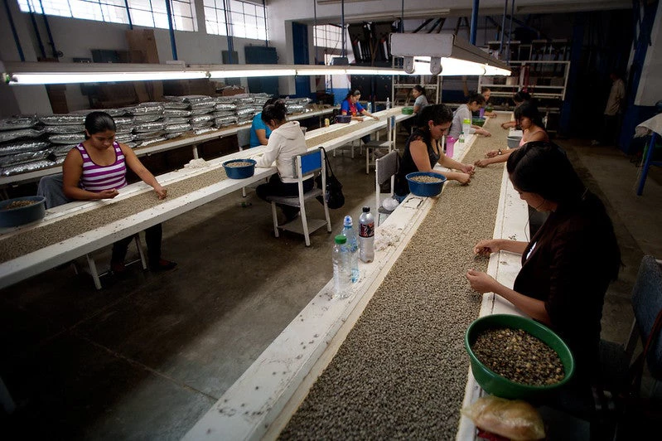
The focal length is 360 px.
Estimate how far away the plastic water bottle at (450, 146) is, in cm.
396.9
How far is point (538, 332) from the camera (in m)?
0.970
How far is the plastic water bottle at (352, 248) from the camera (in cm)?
166.1
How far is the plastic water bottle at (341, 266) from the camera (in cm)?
152.6
